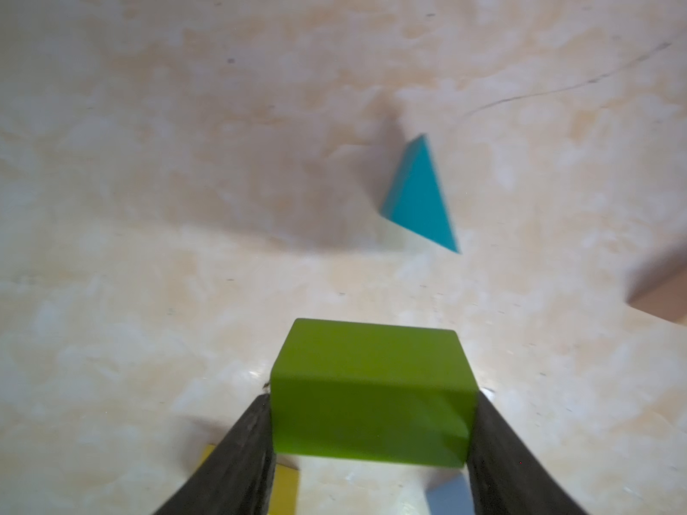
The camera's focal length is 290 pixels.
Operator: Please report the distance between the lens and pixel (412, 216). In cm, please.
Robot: 13.2 cm
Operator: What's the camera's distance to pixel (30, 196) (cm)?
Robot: 15.0 cm
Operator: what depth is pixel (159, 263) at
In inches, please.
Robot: 6.3 in
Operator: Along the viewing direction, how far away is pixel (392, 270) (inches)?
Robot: 6.6 in
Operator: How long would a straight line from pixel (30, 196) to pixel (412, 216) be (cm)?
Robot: 18.6 cm
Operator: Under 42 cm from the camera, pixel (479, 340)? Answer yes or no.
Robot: yes
